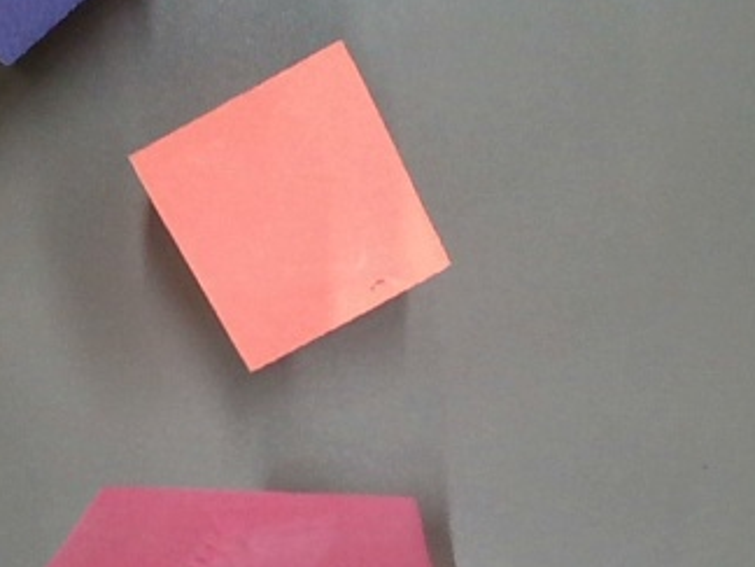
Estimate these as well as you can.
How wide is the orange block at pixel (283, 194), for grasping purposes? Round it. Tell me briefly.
6 cm or so.
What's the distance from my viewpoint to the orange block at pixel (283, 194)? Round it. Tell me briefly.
Depth: 22 cm.
